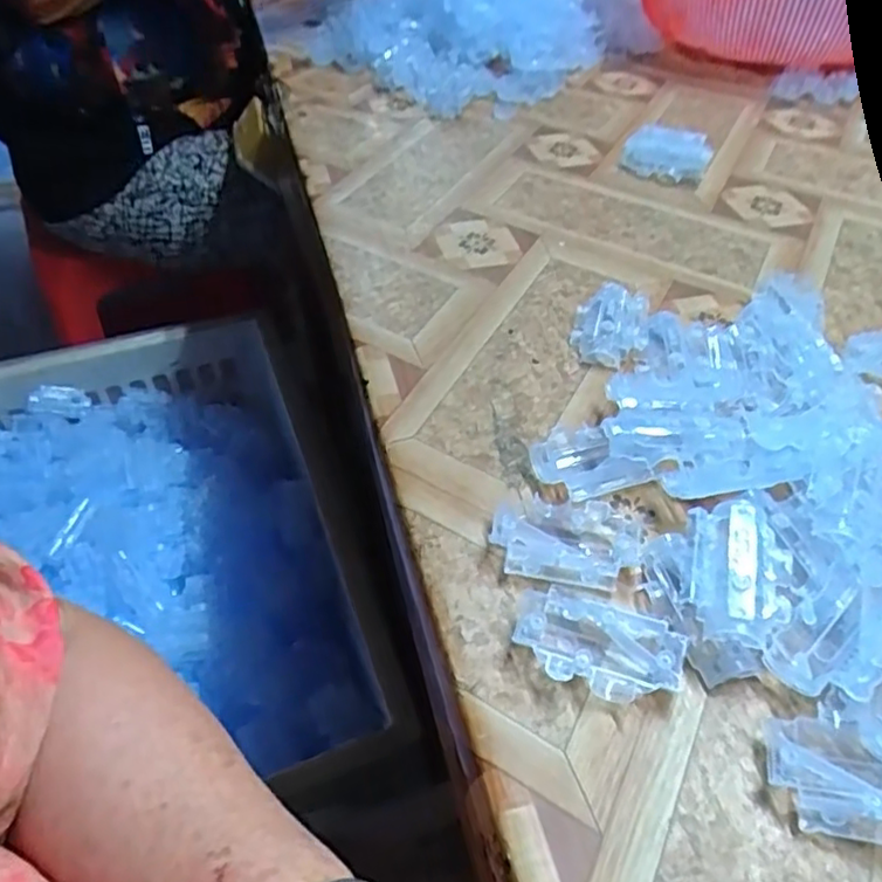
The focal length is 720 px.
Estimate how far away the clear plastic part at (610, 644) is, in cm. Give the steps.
Endpoints: (515, 619), (681, 678)
Real span ≈ 7.4 cm
Span in pixels = √((681 - 515)² + (678 - 619)²) = 176 px
Depth = focal length × real span / span in pixels = 720 × 7.4 / 176 = 30.3 cm
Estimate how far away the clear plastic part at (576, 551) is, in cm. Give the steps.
Endpoints: (490, 526), (641, 553)
Real span ≈ 7.2 cm
Span in pixels = √((641 - 490)² + (553 - 526)²) = 153 px
Depth = focal length × real span / span in pixels = 720 × 7.2 / 153 = 33.9 cm
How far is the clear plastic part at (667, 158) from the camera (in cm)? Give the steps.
Endpoints: (623, 145), (710, 164)
Real span ≈ 7.3 cm
Span in pixels = √((710 - 623)² + (164 - 145)²) = 89 px
Depth = focal length × real span / span in pixels = 720 × 7.3 / 89 = 59.1 cm
